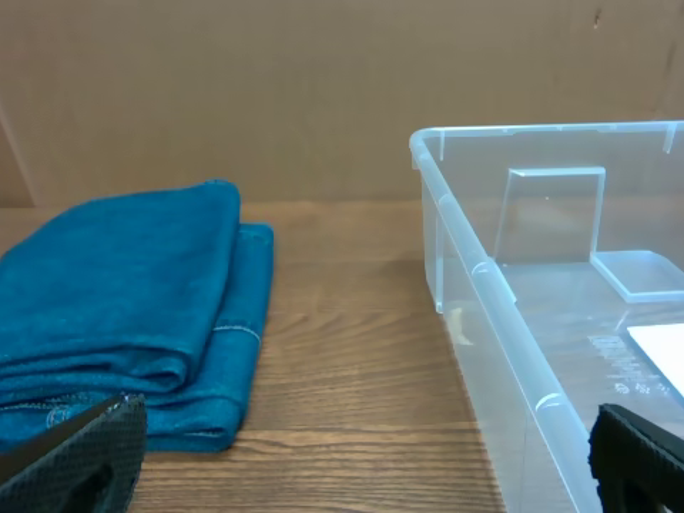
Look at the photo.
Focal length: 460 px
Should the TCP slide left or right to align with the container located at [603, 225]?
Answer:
Right, judging by the image.
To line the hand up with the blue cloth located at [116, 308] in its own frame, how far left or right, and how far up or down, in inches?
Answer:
In the end effector's frame, pointing the fingers straight at the blue cloth located at [116, 308] calls for a shift of 7.0 inches to the left and 4.1 inches down.
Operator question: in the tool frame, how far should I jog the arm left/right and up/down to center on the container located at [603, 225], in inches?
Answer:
To center the container located at [603, 225] on the tool axis, the gripper moves 9.1 inches to the right and 3.9 inches down.
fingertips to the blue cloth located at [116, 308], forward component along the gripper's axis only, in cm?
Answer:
20.5 centimetres or so.
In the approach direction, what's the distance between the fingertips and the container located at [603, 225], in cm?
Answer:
Roughly 34.8 centimetres ahead of the tips.
